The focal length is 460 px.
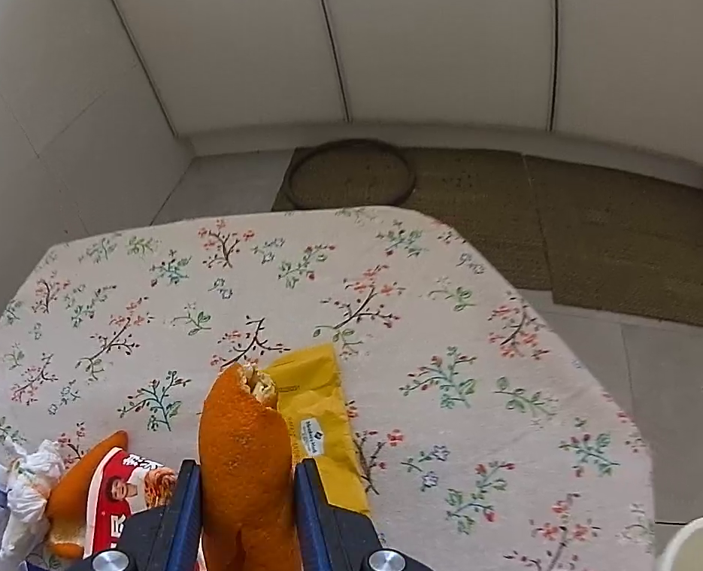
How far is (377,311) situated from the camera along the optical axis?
0.343 meters

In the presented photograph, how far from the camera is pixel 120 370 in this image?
1.057ft

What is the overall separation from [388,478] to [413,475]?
16 millimetres

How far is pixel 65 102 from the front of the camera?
640 millimetres

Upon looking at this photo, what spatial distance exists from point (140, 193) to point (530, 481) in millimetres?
872

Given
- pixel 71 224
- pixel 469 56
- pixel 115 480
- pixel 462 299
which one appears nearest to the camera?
pixel 115 480

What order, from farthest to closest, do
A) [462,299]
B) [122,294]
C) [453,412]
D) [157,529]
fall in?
[122,294] → [462,299] → [453,412] → [157,529]

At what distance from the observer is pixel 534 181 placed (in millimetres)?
858

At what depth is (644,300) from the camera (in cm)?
65.0

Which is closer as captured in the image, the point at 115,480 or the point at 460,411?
the point at 115,480

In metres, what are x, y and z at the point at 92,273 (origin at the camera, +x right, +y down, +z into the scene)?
(-0.254, -0.019, 0.411)

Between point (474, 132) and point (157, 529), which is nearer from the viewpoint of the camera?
point (157, 529)

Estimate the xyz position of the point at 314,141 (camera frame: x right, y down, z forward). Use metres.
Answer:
(-0.069, -0.314, 0.982)

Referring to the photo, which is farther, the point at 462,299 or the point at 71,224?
the point at 71,224

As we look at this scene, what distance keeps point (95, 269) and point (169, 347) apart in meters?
0.156

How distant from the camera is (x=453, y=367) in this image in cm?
31.0

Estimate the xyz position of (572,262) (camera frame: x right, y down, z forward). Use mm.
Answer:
(371, -51, 714)

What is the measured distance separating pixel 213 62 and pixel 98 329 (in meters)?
0.680

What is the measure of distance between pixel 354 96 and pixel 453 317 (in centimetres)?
65.2

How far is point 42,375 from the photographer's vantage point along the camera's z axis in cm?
33.4

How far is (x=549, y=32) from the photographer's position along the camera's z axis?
2.210 feet

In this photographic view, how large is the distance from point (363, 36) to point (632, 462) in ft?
2.498

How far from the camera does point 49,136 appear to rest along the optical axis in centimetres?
61.7
